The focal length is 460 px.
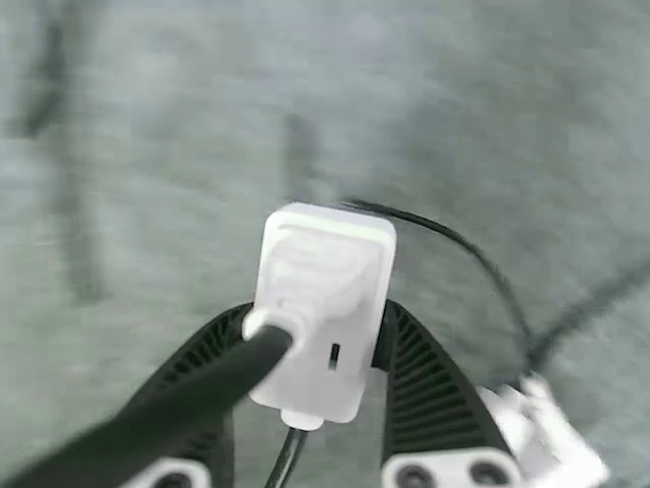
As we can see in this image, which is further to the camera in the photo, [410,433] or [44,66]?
[44,66]

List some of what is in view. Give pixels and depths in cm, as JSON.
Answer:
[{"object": "white socket block", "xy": [325, 270], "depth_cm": 11.0}]

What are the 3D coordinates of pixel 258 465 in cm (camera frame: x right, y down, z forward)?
(-3.0, 10.9, 22.3)

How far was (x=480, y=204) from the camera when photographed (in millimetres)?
204

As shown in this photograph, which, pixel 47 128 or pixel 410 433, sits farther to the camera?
pixel 47 128

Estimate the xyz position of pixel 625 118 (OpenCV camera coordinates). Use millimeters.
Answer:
(134, -53, 203)

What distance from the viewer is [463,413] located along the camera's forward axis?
8.8cm

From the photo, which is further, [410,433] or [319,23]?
[319,23]

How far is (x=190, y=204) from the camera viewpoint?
190 millimetres

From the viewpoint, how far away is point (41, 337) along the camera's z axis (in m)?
0.195

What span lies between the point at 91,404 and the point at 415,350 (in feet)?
0.541

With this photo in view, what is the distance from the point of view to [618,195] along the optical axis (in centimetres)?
21.1

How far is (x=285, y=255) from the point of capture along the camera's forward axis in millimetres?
111

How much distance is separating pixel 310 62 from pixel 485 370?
0.163 metres

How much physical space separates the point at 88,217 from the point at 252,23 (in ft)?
0.328

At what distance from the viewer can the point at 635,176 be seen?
20.9cm

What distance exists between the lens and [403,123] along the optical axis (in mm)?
192

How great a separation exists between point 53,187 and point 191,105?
0.063m
